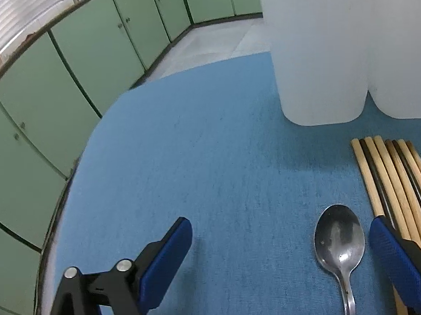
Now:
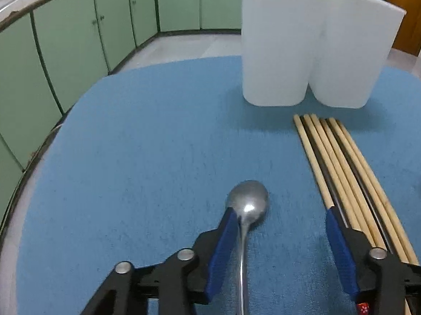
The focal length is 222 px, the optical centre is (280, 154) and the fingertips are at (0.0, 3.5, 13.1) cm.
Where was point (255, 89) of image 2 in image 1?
[296, 106]
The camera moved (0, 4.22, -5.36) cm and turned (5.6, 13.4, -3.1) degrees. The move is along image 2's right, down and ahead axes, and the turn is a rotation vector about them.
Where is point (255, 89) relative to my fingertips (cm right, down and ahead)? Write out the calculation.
In image 1: (296, 106)
Lens distortion: small
Without the rotation = (296, 106) rotated by (-5.6, -13.4, 3.1) degrees = (246, 128)
Parallax in y = 128 − 89 = 39 px
Pixels from centre = 128 − 154 = -26 px
Depth = (focal length × move down − pixels from centre × move ahead) / parallax = (222 × 4.22 − (-26) × (-5.36)) / 39 = (936.84 − 139.36) / 39 = 797.48 / 39 = 20.4 cm
Right of the camera ≈ -2.3 cm
Down from the camera ≈ -6.2 cm
From the fingertips = (right, down, depth) − fingertips = (-2.3, -6.2, 20.4) − (0.0, 3.5, 13.1) = (-2.3, -9.7, 7.3) cm
Between the fingers? no
